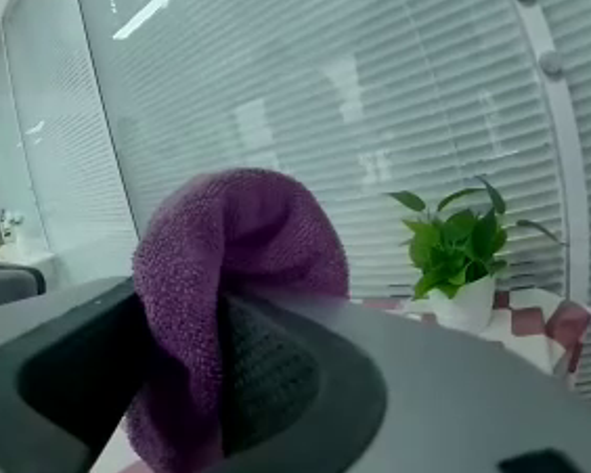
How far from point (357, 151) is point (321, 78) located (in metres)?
0.151

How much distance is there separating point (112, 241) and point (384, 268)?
98.0 cm

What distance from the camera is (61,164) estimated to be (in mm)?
1172

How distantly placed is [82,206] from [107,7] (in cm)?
85.7

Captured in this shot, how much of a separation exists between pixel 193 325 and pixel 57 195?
5.440 ft

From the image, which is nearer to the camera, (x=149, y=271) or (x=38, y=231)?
(x=149, y=271)

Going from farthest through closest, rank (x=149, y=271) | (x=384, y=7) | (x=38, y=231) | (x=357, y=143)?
1. (x=38, y=231)
2. (x=357, y=143)
3. (x=384, y=7)
4. (x=149, y=271)

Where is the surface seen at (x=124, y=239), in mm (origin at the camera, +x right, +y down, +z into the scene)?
(-603, 43, 1070)

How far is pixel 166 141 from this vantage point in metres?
0.801

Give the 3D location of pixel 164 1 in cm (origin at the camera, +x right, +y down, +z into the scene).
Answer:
(-30.8, -59.9, 61.3)

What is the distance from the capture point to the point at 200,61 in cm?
65.0

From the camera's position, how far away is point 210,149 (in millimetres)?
741

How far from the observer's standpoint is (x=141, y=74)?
749mm

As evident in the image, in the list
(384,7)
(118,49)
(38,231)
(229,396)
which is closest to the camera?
(229,396)

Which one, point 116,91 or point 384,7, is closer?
point 384,7

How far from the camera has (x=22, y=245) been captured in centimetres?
171.7

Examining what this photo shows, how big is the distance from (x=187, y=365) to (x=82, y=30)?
1239 mm

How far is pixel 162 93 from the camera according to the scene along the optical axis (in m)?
0.740

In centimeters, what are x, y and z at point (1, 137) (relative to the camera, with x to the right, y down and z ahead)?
(-214.1, -58.2, 160.5)

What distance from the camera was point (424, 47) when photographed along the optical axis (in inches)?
18.41

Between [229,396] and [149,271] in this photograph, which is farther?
[229,396]

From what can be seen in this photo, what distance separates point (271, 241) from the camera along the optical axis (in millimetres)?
109

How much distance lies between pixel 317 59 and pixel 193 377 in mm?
583
